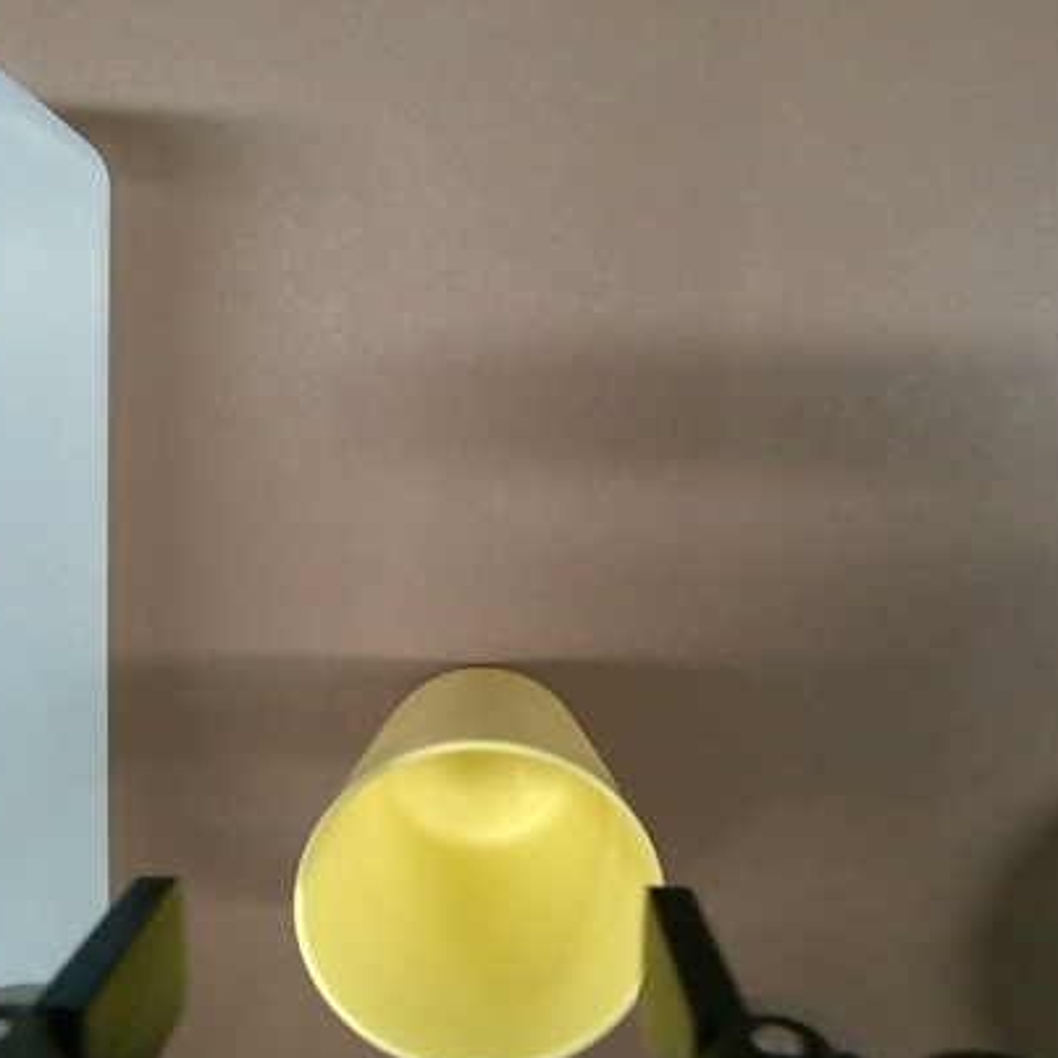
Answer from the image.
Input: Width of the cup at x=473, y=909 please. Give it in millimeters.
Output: 80 mm.
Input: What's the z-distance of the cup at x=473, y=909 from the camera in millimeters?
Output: 273 mm.
